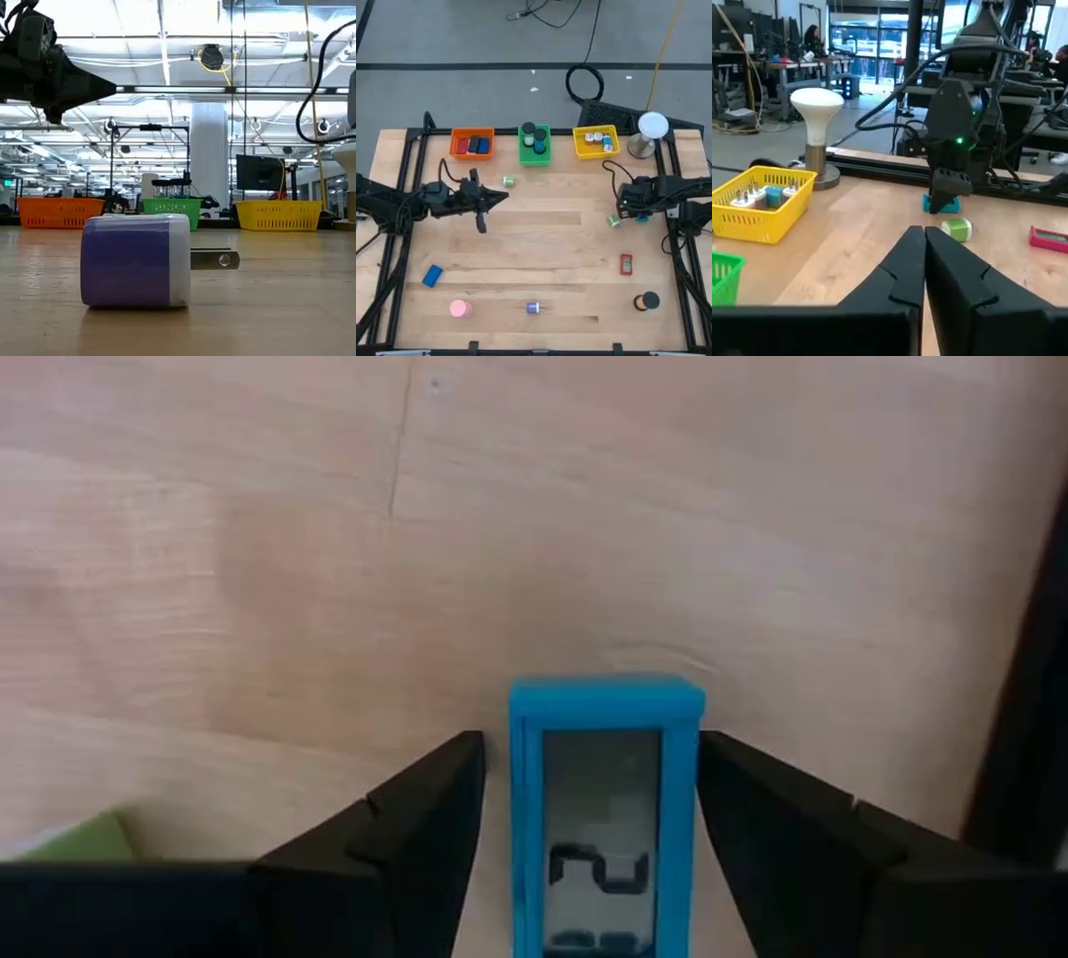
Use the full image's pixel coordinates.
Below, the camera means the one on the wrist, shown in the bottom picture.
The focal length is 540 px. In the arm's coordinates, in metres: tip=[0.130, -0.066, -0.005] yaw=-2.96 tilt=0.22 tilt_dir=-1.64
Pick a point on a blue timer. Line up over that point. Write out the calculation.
Blue timer: at (604, 816)
Where the gripper would land: (589, 752)
Error right in the image ≈ 0.002 m
Error up in the image ≈ -0.008 m
Image right, in the arm's axes = (cos(yaw), sin(yaw)) = (cos(-2.96), sin(-2.96)) = (-0.984, -0.181)
Image up, in the arm's axes = (-sin(yaw), cos(yaw)) = (0.181, -0.984)
Move = error right × image right + error up × image up = 0.002 × (-0.984, -0.181) + (-0.008) × (0.181, -0.984) = (-0.003, 0.008) m
Target = tip + move = (0.130, -0.066) + (-0.003, 0.008) = (0.127, -0.058) m
Length of the move = √((-0.003)² + 0.008²) = 0.009 m
Lined up before the move (within 0.02 m)? 0.009 < 0.02, so yes
